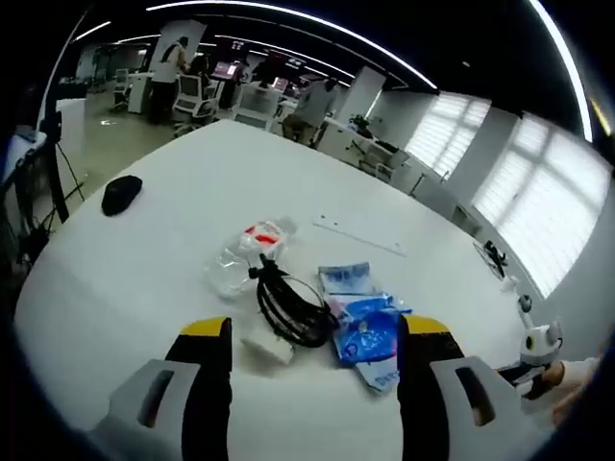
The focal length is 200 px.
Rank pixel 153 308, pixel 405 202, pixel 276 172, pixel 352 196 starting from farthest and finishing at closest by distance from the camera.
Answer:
1. pixel 405 202
2. pixel 352 196
3. pixel 276 172
4. pixel 153 308

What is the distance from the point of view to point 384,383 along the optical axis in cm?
19.3

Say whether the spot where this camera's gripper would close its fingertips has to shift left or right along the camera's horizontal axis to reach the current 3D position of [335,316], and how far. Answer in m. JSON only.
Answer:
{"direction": "right", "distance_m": 0.028}

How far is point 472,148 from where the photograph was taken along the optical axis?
7.674ft

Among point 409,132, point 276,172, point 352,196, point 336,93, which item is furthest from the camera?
point 409,132

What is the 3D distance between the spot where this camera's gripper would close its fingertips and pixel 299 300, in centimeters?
6.8

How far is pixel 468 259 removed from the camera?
78.9cm

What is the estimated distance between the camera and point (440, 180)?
9.455ft

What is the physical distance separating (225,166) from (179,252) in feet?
0.987

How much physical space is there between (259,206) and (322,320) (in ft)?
0.910

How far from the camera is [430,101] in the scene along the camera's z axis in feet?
11.626

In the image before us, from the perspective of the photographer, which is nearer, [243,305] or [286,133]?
[243,305]

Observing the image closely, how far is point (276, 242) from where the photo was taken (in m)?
0.266

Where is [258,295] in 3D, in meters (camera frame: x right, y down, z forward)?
(-0.053, 0.063, 0.182)

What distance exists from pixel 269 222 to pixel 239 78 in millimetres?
3622

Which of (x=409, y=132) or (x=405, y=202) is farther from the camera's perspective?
(x=409, y=132)

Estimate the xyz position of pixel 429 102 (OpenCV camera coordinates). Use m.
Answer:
(2.735, -3.026, 3.580)

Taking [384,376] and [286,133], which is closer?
[384,376]

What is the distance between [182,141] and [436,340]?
27.16 inches

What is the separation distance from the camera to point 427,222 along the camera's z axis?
865mm

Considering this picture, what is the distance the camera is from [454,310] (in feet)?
1.349

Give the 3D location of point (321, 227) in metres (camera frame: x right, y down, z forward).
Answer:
(0.015, -0.004, 0.443)

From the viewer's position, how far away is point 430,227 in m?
0.829

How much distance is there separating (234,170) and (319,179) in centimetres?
28.2

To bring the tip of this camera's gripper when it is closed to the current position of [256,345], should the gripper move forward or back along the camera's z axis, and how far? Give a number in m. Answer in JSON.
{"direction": "forward", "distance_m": 0.038}

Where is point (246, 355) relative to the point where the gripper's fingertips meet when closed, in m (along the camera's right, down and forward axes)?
(-0.072, 0.089, 0.059)

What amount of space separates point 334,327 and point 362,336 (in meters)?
0.056
